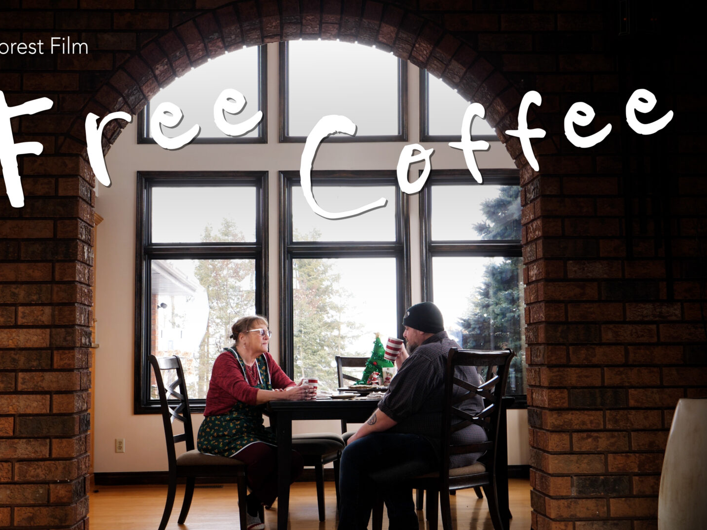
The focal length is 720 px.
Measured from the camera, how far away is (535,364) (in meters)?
3.08

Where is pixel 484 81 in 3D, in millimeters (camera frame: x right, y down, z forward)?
(555, -781, 3116)

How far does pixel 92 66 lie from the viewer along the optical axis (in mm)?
2951

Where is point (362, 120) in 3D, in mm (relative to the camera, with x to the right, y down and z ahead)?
(69, -1199, 6005)

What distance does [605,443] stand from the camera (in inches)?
116

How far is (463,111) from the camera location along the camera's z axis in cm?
604

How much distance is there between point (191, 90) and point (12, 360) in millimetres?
3674

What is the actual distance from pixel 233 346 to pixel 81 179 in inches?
52.1

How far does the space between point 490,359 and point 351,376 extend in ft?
7.52

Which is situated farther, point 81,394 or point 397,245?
point 397,245

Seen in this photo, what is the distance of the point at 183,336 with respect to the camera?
581 cm

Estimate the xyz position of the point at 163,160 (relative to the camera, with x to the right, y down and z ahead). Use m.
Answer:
(-1.55, -0.85, 5.78)

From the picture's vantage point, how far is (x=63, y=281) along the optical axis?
2851 mm

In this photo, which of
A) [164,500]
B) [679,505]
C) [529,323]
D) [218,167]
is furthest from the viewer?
[218,167]

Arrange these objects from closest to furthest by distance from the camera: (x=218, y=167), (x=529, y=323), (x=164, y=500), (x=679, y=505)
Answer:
(x=679, y=505), (x=529, y=323), (x=164, y=500), (x=218, y=167)

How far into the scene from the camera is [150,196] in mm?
5836

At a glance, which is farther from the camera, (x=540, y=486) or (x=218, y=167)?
(x=218, y=167)

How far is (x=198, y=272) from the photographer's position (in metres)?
5.85

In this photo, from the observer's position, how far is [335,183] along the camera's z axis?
19.5ft

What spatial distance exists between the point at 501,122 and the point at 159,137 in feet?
4.84

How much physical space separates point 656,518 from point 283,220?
364cm

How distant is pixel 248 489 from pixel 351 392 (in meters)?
1.69

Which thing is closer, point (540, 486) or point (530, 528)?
point (540, 486)
